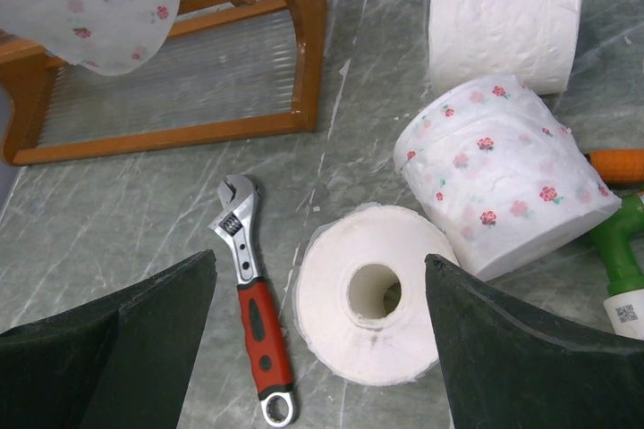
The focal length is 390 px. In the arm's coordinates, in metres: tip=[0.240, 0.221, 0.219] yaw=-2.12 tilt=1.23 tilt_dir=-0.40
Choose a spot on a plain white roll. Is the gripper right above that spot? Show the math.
Plain white roll: at (366, 305)
Going straight down, the gripper lands at: (403, 301)
Error right in the image ≈ -0.019 m
Error up in the image ≈ -0.005 m
Image right, in the arm's axes = (cos(yaw), sin(yaw)) = (cos(-2.12), sin(-2.12)) = (-0.522, -0.853)
Image up, in the arm's axes = (-sin(yaw), cos(yaw)) = (0.853, -0.522)
Move = error right × image right + error up × image up = -0.019 × (-0.522, -0.853) + (-0.005) × (0.853, -0.522) = (0.006, 0.019) m
Goal = tip + move = (0.240, 0.221) + (0.006, 0.019) = (0.246, 0.240) m
Distance to move = √(0.006² + 0.019²) = 0.01992 m
Lined up (within 0.02 m)? 0.01992 < 0.02, so yes
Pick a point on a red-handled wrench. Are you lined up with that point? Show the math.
Red-handled wrench: at (253, 305)
Going straight down, the gripper lands at: (403, 301)
Error right in the image ≈ -0.154 m
Error up in the image ≈ 0.007 m
Image right, in the arm's axes = (cos(yaw), sin(yaw)) = (cos(-2.12), sin(-2.12)) = (-0.522, -0.853)
Image up, in the arm's axes = (-sin(yaw), cos(yaw)) = (0.853, -0.522)
Move = error right × image right + error up × image up = -0.154 × (-0.522, -0.853) + 0.007 × (0.853, -0.522) = (0.086, 0.128) m
Goal = tip + move = (0.240, 0.221) + (0.086, 0.128) = (0.326, 0.349) m
Distance to move = √(0.086² + 0.128²) = 0.154 m
Lined up (within 0.02 m)? 0.154 ≥ 0.02, so no
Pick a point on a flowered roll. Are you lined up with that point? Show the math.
Flowered roll: at (500, 171)
Going straight down, the gripper lands at: (403, 301)
Error right in the image ≈ 0.074 m
Error up in the image ≈ 0.071 m
Image right, in the arm's axes = (cos(yaw), sin(yaw)) = (cos(-2.12), sin(-2.12)) = (-0.522, -0.853)
Image up, in the arm's axes = (-sin(yaw), cos(yaw)) = (0.853, -0.522)
Move = error right × image right + error up × image up = 0.074 × (-0.522, -0.853) + 0.071 × (0.853, -0.522) = (0.022, -0.100) m
Goal = tip + move = (0.240, 0.221) + (0.022, -0.100) = (0.262, 0.121) m
Distance to move = √(0.022² + (-0.100)²) = 0.102 m
Lined up (within 0.02 m)? 0.102 ≥ 0.02, so no
